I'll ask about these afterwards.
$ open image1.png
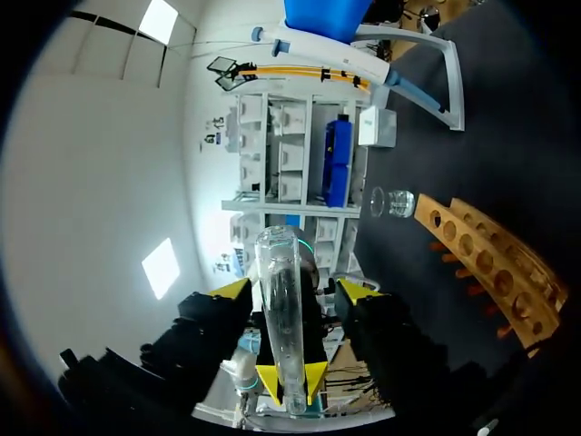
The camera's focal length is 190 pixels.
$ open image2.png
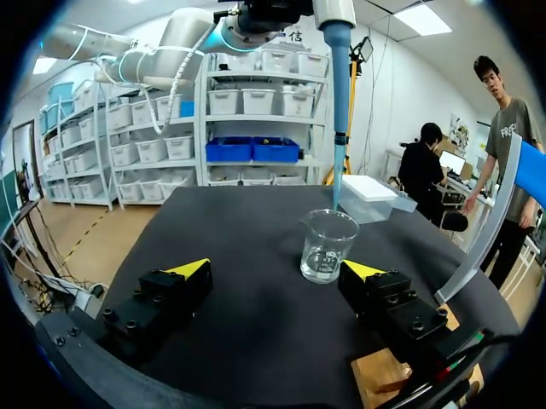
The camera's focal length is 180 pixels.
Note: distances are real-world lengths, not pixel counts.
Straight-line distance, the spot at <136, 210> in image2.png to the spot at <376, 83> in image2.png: 350 centimetres.
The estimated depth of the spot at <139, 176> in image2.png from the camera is 170 centimetres.
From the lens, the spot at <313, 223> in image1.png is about 243 centimetres away.
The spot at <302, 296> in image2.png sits 20 centimetres from the camera.
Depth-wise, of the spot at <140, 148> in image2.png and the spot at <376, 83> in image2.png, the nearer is the spot at <140, 148> in image2.png.
